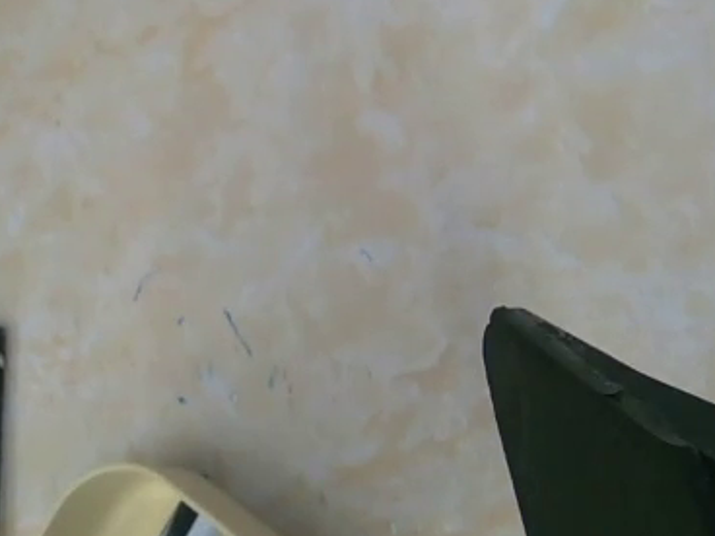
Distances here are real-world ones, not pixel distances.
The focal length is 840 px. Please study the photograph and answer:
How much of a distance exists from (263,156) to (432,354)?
0.120 metres

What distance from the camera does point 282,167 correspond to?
0.382 m

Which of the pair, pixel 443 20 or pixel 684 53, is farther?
pixel 443 20

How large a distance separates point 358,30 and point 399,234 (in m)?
0.101

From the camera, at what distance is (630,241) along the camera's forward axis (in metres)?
0.330

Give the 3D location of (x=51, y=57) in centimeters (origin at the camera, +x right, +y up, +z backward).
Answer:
(-16.9, 11.6, -44.0)

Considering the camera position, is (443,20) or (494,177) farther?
(443,20)

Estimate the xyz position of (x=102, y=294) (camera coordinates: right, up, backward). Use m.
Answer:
(-0.123, -0.013, -0.396)

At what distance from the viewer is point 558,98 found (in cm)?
35.1

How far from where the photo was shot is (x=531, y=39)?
360 mm

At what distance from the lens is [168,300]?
1.259 feet

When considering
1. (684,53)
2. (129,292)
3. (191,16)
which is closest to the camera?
(684,53)

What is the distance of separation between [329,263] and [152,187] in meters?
0.102

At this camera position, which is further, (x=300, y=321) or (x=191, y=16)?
(x=191, y=16)

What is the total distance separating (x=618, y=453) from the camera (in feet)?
0.336

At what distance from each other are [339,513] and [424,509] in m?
0.034

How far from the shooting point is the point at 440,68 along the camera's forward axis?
36.9 centimetres

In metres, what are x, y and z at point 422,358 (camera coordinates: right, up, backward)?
(0.025, -0.035, -0.344)

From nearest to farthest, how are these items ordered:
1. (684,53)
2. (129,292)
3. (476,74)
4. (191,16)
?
(684,53) → (476,74) → (129,292) → (191,16)

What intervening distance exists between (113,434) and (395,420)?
13.1 centimetres

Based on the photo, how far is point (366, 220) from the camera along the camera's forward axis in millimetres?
364

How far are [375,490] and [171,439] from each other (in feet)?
0.307

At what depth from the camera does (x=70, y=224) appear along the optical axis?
41.0 cm
